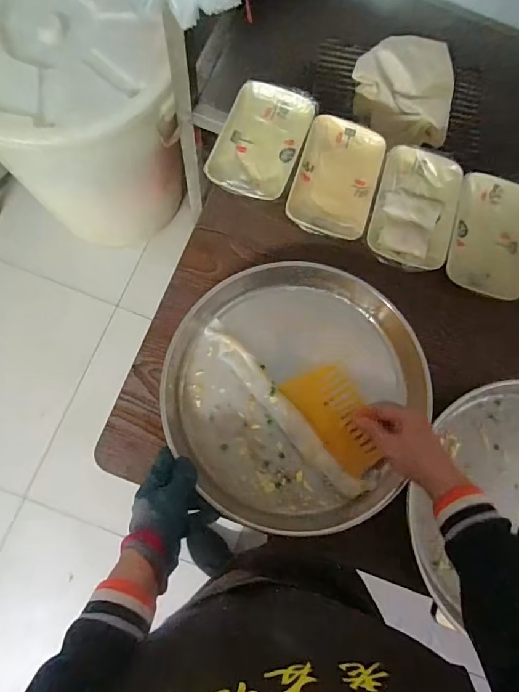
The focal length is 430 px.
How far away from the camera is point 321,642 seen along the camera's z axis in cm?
37.7

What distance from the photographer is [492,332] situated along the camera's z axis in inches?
25.51

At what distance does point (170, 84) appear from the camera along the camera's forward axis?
79.1 centimetres

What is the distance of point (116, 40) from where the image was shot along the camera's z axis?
2.766 ft

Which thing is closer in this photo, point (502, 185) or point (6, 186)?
point (502, 185)

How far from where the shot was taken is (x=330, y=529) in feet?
1.858

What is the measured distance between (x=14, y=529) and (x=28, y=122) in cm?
105.0

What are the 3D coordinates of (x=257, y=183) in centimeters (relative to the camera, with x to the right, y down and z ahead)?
(-0.4, -24.7, 65.5)

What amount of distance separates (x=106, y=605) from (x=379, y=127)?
0.859 m

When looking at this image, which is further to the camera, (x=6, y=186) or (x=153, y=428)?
(x=6, y=186)

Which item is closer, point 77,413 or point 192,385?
point 192,385

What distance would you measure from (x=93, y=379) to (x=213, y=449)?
86.9 cm

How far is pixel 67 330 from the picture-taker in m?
1.317

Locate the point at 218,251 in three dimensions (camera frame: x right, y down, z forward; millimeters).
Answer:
(-60, -140, 635)

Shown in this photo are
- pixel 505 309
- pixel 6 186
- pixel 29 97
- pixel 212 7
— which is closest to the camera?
pixel 212 7

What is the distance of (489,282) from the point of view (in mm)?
651

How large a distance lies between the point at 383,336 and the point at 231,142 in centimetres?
37.2

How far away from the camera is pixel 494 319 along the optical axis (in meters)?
0.644

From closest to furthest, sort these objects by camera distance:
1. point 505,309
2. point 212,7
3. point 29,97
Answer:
point 212,7 < point 505,309 < point 29,97

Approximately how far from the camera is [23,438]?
1.303m

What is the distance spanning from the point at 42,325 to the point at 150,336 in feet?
2.894

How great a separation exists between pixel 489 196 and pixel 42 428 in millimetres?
1276

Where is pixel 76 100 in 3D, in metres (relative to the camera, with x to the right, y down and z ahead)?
(-0.346, -0.465, 0.814)
